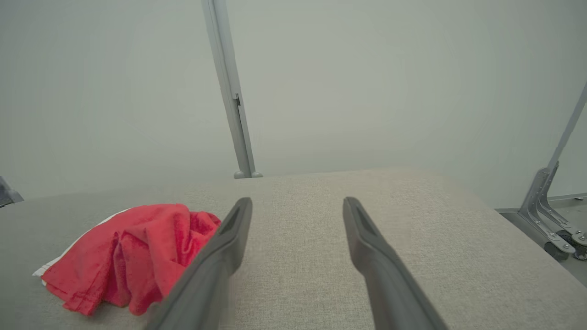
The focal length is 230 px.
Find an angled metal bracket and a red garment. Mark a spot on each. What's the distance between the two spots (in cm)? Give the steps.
Angled metal bracket: at (545, 209), depth ≈ 71.6 cm
Red garment: at (127, 260), depth ≈ 20.0 cm
Difference across the image ≈ 99.1 cm
Depth difference = 71.6 − 20.0 = 51.6 cm
Distance = √(difference across the image² + depth difference²) = √(99.1² + 51.6²) = 111.7 cm
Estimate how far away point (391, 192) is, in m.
0.40
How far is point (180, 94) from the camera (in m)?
0.69
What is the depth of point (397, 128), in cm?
69.8
